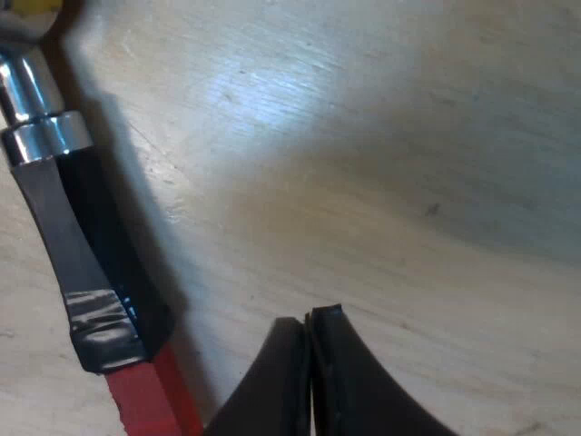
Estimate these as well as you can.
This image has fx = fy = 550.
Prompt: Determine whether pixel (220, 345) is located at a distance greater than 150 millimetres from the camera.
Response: yes

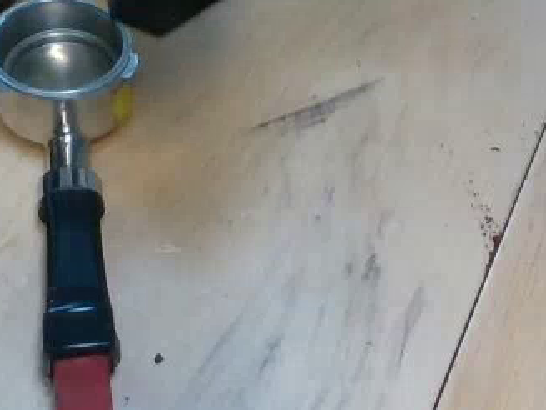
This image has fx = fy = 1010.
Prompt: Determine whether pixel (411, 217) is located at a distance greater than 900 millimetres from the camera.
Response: no

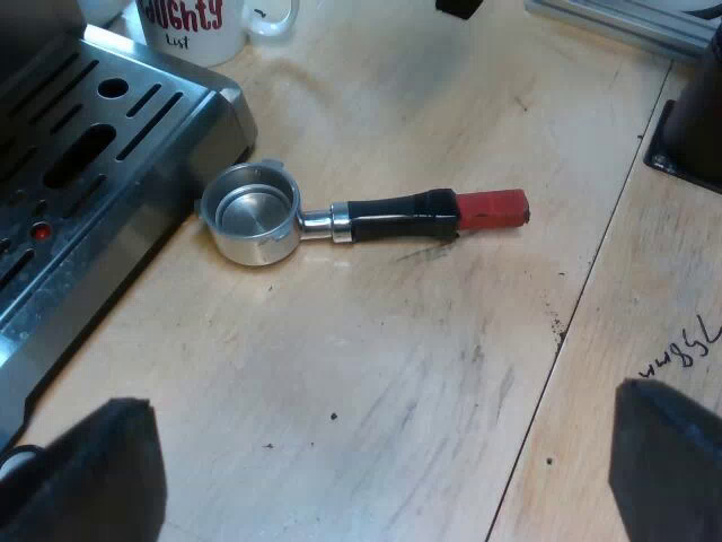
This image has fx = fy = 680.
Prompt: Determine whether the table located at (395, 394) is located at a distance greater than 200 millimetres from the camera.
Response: yes

